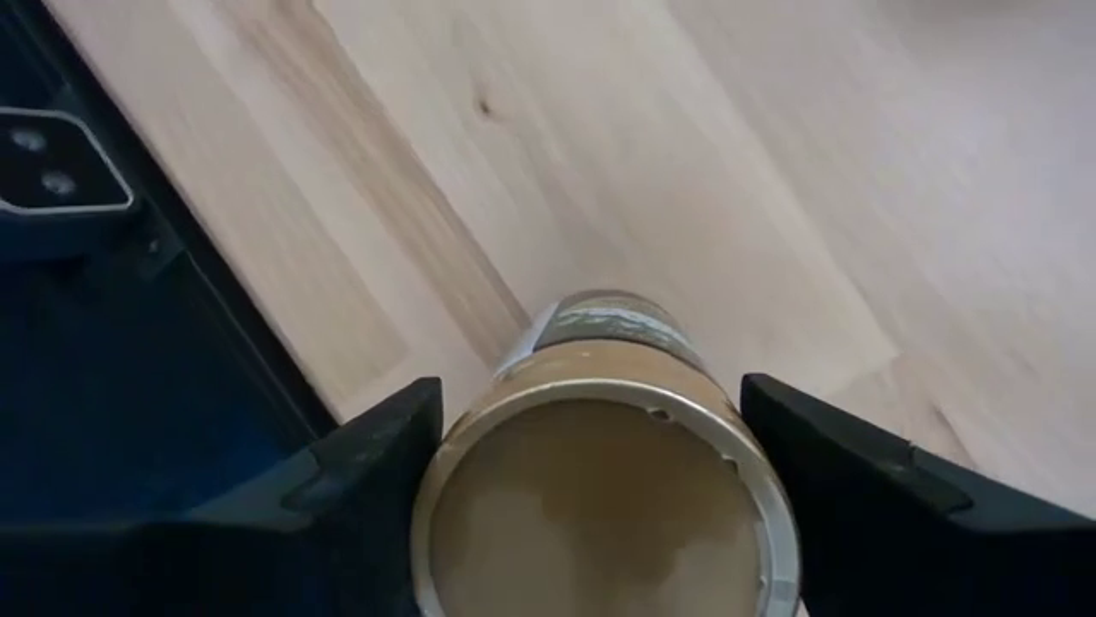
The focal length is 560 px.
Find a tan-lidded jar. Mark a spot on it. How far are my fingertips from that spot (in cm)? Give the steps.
Where the fingertips would meet: at (598, 404), depth: about 10.9 cm
Tan-lidded jar: at (603, 511), depth: about 7.7 cm
Forward = object depth - fingertip depth = 7.7 - 10.9 = -3.2 cm
Right of the fingertips: about -0.2 cm
Down from the fingertips: about 1.0 cm
Distance = sqrt(forward^2 + right^2 + down^2) = sqrt((-3.2)^2 + (-0.2)^2 + 1.0^2) = 3.4 cm
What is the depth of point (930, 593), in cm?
6.3
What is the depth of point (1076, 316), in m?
0.160
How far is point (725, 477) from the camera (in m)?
0.076
